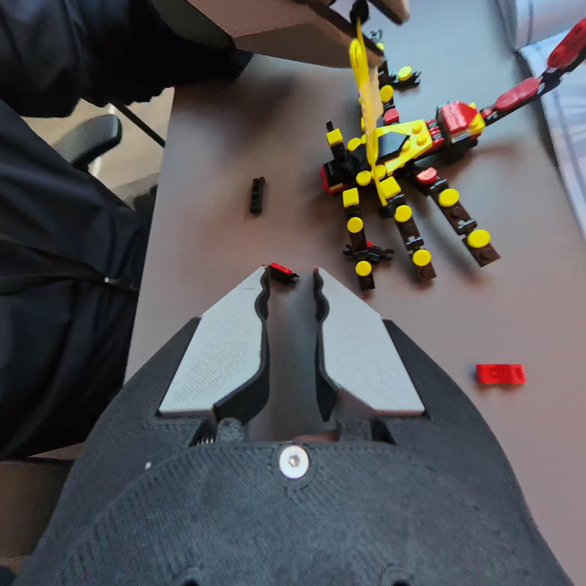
What's the range from the camera to the red plate located at 500,374? about 0.11 metres
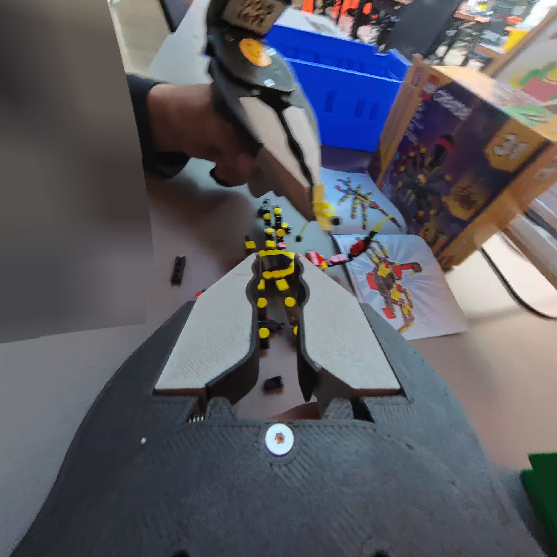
What's the range from the camera to the blue bin located at 346,90? about 0.33 metres
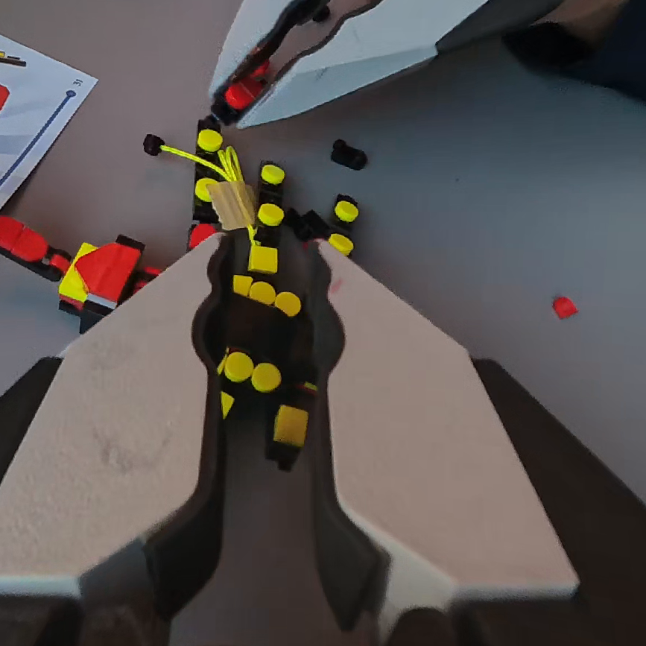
What's the range from the camera to the point at 579,457? about 0.08 metres
